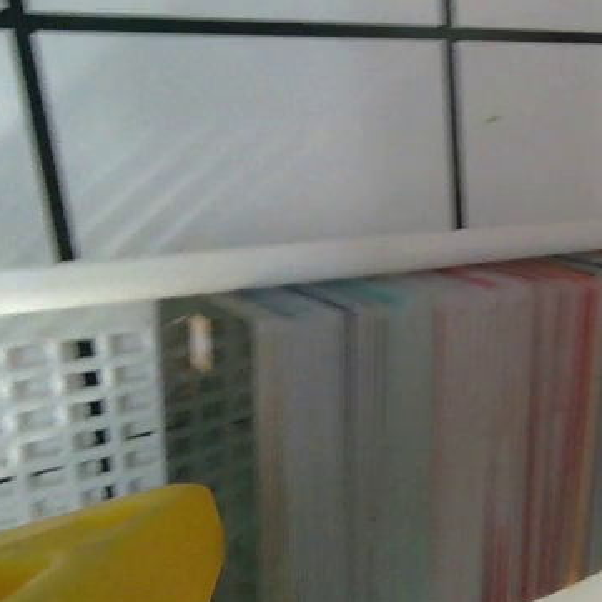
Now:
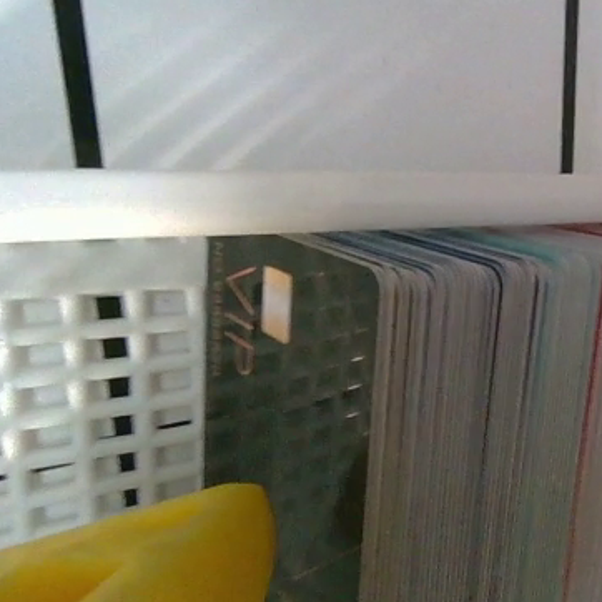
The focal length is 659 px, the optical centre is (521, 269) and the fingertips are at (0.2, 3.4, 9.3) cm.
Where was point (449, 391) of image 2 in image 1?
[316, 406]
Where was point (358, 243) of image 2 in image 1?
[259, 297]
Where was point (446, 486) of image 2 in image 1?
[320, 473]
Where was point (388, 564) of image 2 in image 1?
[277, 530]
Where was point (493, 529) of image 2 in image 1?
[364, 504]
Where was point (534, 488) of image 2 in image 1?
[397, 472]
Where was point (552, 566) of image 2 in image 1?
[419, 531]
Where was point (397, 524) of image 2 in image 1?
[282, 502]
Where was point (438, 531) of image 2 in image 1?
[317, 505]
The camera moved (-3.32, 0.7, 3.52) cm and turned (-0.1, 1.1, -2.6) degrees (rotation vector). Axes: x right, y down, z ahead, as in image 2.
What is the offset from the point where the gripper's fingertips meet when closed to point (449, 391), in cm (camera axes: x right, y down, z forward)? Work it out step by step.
Match in image 1: (316, 406)
Lens distortion: small
With the camera's turn undone = (316, 406) rotated by (0.1, -1.1, 2.6) degrees = (296, 396)
Shift in x = 296 - 449 = -153 px
Pixels from centre = 296 - 521 = -225 px
Depth = (focal length × move right - pixels from centre × move ahead) / shift = (659 × (-3.32) - (-225) × 3.52) / (-153) = (-2187.88 - (-792)) / (-153) = -1395.88 / (-153) = 9.1 cm
Right of the camera = (x - centre x) × depth / focal length = (449 - 521) × 9.1 / 659 = -1.0 cm
Down from the camera = (y - centre y) × depth / focal length = (391 - 269) × 9.1 / 659 = 1.7 cm
Offset = (right, down, depth) - fingertips = (-1.0, 1.7, 9.1) - (0.2, 3.4, 9.3) = (-1.2, -1.7, -0.2) cm
Between the fingers? maybe
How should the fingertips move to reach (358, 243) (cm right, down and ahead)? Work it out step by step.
Match in image 1: (259, 297)
Lens distortion: small
With the camera's turn undone = (259, 297) rotated by (0.1, -1.1, 2.6) degrees = (243, 284)
Shift in x = 243 - 358 = -115 px
Pixels from centre = 243 - 521 = -278 px
Depth = (focal length × move right - pixels from centre × move ahead) / shift = (659 × (-3.32) - (-278) × 3.52) / (-115) = (-2187.88 - (-978.56)) / (-115) = -1209.32 / (-115) = 10.5 cm
Right of the camera = (x - centre x) × depth / focal length = (358 - 521) × 10.5 / 659 = -2.6 cm
Down from the camera = (y - centre y) × depth / focal length = (243 - 269) × 10.5 / 659 = -0.4 cm
Offset = (right, down, depth) - fingertips = (-2.6, -0.4, 10.5) - (0.2, 3.4, 9.3) = (-2.8, -3.8, 1.2) cm
Between the fingers? no
